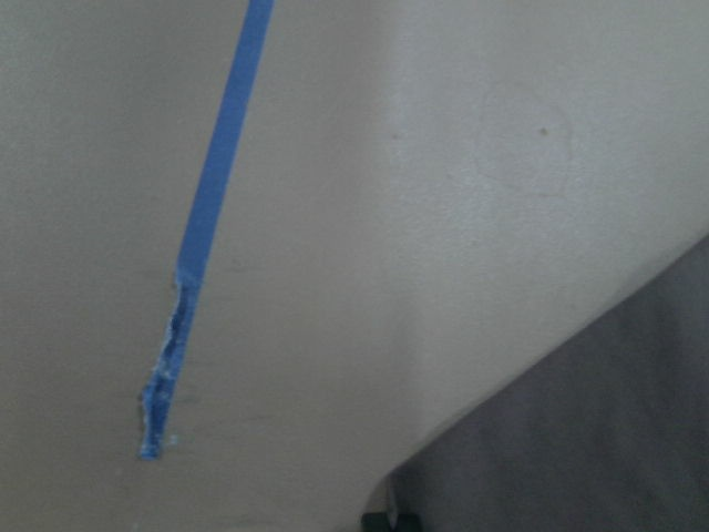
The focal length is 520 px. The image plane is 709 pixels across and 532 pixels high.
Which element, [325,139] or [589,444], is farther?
[325,139]

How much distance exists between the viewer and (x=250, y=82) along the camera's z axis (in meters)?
0.199

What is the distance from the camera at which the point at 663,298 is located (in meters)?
0.193

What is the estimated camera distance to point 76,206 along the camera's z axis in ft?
0.584

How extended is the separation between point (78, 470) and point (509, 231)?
16.5 centimetres

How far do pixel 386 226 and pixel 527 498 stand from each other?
4.06 inches

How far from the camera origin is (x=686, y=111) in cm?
21.8

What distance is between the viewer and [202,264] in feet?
0.581

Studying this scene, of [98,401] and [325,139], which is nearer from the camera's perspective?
[98,401]

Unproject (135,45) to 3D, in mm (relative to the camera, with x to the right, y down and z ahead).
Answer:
(-84, -86, 198)

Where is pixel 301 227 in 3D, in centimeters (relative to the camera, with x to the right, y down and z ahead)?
(-1.9, -1.5, 18.5)

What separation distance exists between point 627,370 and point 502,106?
11.1 cm

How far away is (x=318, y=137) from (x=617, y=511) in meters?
0.166

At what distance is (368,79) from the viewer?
20.5cm

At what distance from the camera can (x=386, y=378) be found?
0.174 metres

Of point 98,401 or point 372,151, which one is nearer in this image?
point 98,401

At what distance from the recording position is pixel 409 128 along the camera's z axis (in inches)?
7.91

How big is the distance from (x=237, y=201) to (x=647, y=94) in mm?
177

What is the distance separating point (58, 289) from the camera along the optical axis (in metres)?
0.170

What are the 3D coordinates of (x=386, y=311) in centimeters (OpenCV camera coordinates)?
(1.1, 1.5, 18.0)

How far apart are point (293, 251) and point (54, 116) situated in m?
0.100
